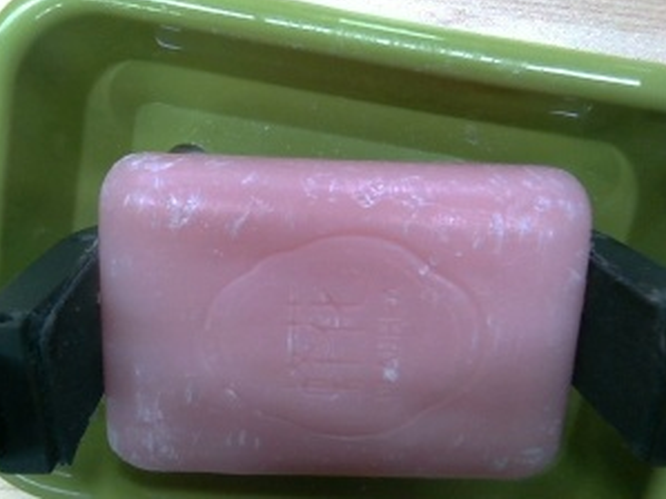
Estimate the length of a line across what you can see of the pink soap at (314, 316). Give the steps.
Physical span ≈ 7.2 cm
Endpoints: (104, 310), (578, 325)
Span in the image = sqrt((578 - 104)^2 + (325 - 310)^2) = 474 px
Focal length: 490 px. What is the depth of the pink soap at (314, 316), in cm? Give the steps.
Distance = focal length * physical span / span in the image = 490 * 7.2 / 474 = 7.4 cm
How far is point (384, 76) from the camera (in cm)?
7.8
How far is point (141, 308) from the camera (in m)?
0.071
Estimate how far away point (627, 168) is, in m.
0.091
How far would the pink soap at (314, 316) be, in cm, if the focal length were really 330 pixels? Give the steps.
Distance = focal length * physical span / span in the image = 330 * 7.2 / 474 = 5.0 cm
